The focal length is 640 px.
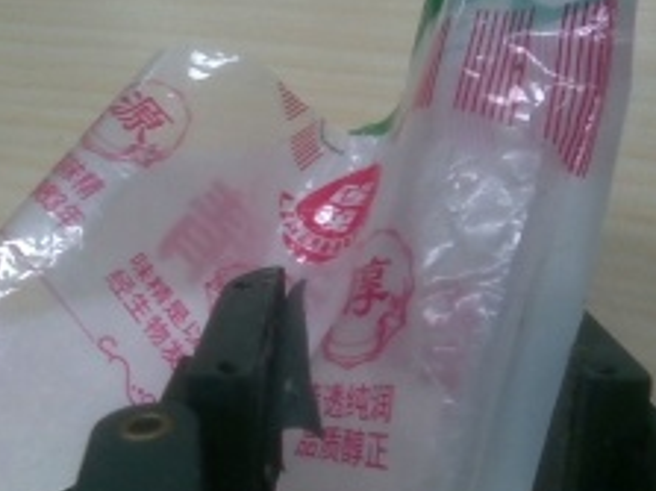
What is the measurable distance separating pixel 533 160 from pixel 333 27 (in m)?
0.173

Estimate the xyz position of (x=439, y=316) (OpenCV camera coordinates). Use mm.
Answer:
(12, 8, 68)

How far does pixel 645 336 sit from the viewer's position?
13.8cm

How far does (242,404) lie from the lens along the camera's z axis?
70 millimetres

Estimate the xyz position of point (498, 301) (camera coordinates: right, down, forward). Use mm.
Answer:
(18, 6, 65)

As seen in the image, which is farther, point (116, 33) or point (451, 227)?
point (116, 33)

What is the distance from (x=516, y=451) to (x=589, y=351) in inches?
0.64

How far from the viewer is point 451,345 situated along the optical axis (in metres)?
0.066

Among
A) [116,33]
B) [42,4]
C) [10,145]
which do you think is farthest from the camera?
[42,4]

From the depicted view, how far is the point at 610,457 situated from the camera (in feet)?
0.229

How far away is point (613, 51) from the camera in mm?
69

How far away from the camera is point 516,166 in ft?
0.223

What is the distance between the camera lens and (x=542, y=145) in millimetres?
68

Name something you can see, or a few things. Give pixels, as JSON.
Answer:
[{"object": "pink-printed bag", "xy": [369, 304]}]

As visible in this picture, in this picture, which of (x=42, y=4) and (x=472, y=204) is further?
(x=42, y=4)

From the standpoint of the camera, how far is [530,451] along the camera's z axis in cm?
6.5

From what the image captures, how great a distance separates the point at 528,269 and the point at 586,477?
0.025m
